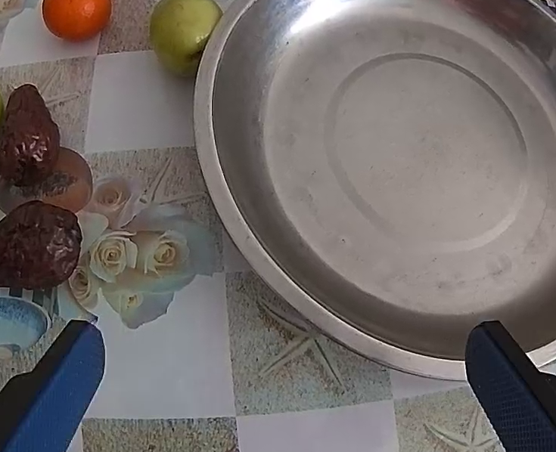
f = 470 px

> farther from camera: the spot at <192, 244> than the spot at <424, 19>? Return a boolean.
false
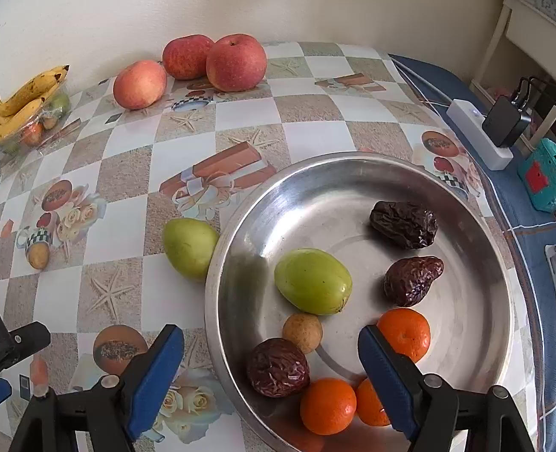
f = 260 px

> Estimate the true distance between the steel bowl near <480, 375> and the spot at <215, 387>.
about 195 millimeters
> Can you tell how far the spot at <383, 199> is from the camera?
about 209 millimeters
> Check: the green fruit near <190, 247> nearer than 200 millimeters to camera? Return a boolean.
true
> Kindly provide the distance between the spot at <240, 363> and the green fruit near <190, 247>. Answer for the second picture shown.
about 77 millimeters
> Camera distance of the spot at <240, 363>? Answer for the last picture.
about 134 millimeters
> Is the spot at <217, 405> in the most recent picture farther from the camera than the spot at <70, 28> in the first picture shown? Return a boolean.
false
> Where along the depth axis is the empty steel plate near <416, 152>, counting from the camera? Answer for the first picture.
about 221 millimeters
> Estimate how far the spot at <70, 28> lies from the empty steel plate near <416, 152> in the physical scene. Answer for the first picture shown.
about 188 millimeters
